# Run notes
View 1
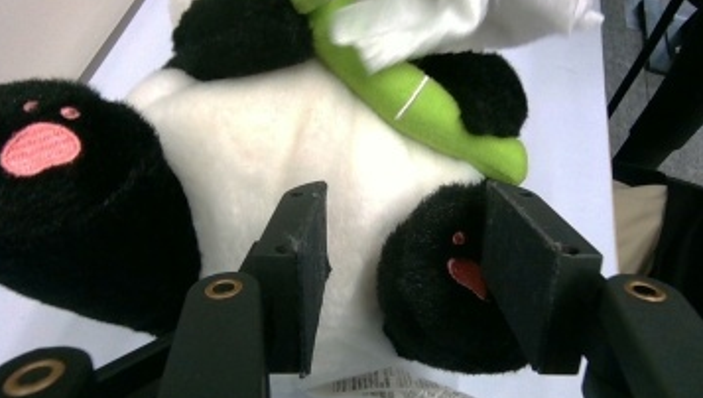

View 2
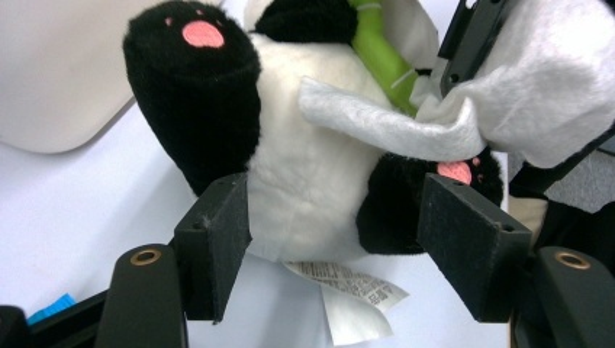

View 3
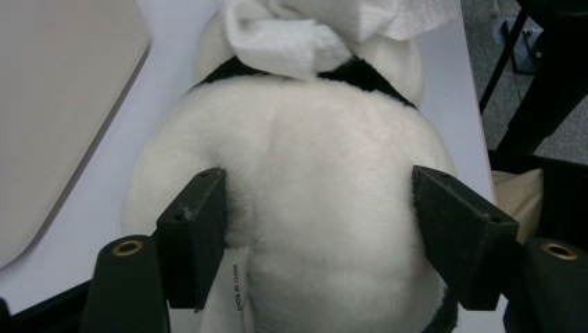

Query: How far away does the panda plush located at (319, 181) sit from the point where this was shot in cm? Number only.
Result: 10.4
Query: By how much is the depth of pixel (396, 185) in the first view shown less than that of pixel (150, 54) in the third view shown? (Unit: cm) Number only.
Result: 17.6
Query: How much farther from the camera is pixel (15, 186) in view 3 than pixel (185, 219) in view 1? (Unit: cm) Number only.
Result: 7.1
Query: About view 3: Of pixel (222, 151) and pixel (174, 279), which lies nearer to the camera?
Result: pixel (174, 279)
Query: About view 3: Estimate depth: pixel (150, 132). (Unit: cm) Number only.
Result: 24.8
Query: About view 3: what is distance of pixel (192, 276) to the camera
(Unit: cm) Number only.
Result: 6.8
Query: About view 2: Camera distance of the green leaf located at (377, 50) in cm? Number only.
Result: 14.8
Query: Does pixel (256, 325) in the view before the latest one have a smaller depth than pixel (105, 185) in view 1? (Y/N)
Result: N.
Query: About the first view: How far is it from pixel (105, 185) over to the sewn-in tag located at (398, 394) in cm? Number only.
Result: 14.8
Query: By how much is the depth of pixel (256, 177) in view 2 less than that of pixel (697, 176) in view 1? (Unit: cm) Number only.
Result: 89.7
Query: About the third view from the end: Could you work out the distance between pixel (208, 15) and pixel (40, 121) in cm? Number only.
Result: 4.9
